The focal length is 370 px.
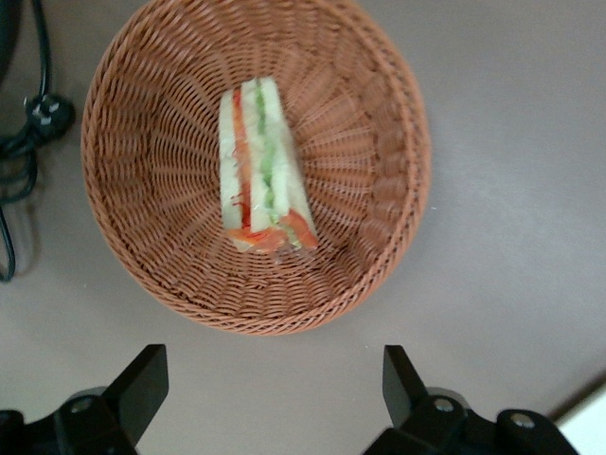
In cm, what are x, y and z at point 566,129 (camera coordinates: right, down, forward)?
(21.9, -8.6, 30.6)

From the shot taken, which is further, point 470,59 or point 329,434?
point 329,434

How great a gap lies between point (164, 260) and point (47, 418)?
25.3 cm

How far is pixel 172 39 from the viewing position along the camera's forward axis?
304 mm

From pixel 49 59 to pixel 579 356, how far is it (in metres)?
0.586

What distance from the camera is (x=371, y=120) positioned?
313 millimetres

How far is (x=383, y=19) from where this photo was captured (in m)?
0.307

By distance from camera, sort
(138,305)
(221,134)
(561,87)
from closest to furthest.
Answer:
(221,134) < (561,87) < (138,305)

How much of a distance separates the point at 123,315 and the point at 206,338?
101 mm

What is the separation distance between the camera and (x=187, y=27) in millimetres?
299

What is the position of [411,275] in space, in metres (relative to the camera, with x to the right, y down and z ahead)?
(0.102, 0.041, 0.354)

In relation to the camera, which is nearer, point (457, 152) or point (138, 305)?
point (457, 152)

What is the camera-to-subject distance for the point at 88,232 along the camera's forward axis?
39.7cm

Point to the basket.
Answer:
[388, 124]

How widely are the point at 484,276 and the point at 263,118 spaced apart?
0.246 metres

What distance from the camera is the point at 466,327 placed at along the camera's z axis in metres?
0.358

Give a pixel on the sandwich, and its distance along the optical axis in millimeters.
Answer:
(260,171), 247 millimeters

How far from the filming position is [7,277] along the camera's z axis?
41.8cm

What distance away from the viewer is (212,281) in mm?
359
